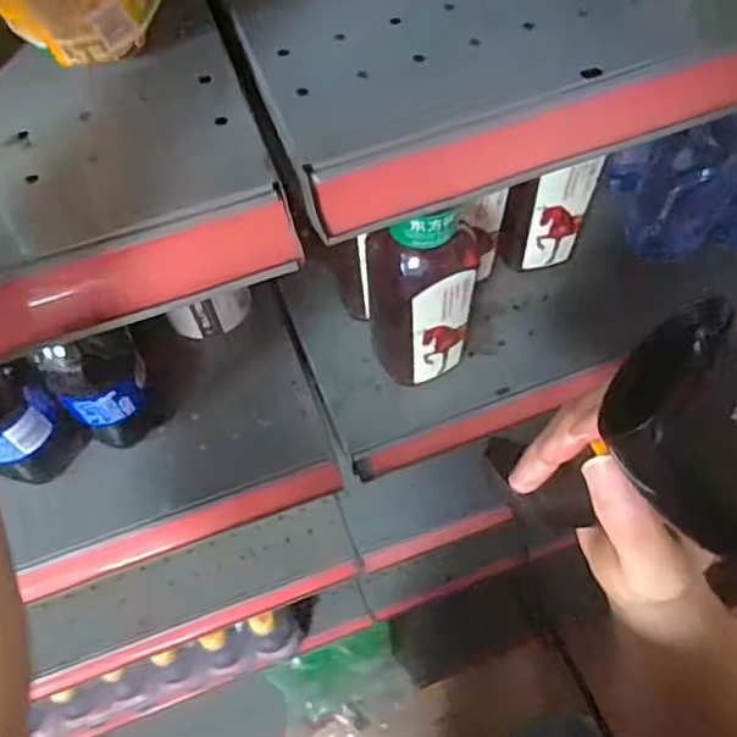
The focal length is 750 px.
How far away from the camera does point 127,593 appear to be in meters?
0.754

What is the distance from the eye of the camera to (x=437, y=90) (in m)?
0.298

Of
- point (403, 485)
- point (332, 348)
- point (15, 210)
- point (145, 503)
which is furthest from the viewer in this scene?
point (403, 485)

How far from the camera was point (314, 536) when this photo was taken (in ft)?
2.602

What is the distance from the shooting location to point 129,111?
0.987 ft

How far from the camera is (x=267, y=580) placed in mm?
776

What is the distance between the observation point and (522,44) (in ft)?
1.018

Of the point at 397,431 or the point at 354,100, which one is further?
the point at 397,431

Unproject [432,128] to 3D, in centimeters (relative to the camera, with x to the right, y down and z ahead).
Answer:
(2.5, -9.4, 29.2)

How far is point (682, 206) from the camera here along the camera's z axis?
564mm

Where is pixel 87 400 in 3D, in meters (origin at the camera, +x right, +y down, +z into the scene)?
(-0.175, 0.020, 0.463)

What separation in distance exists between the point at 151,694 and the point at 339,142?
87.0 centimetres

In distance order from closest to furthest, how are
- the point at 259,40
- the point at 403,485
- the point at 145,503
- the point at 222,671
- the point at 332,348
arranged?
the point at 259,40 < the point at 145,503 < the point at 332,348 < the point at 403,485 < the point at 222,671

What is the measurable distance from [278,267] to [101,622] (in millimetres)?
587

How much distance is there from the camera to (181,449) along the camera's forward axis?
0.537 metres

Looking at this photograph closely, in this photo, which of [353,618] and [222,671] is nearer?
[222,671]

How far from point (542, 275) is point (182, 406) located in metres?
0.296

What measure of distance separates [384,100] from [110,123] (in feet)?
0.361

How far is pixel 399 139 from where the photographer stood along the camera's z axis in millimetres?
291

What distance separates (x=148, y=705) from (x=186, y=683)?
54mm

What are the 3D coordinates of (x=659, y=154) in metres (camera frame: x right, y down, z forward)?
(0.214, -0.158, 0.550)

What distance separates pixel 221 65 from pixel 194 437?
11.84 inches
